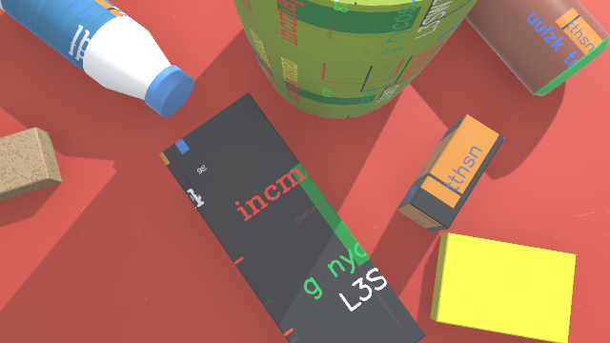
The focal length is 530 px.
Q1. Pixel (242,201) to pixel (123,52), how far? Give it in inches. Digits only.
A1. 5

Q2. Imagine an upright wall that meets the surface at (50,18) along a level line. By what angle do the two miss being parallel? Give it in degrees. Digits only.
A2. 65

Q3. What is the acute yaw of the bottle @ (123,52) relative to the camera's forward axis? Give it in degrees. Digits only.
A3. 54

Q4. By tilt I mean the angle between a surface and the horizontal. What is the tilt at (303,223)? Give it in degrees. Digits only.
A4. 0

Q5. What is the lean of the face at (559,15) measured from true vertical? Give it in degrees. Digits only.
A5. 88

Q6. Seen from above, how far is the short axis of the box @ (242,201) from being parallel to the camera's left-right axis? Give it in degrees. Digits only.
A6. 37

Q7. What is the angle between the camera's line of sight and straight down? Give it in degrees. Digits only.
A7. 8

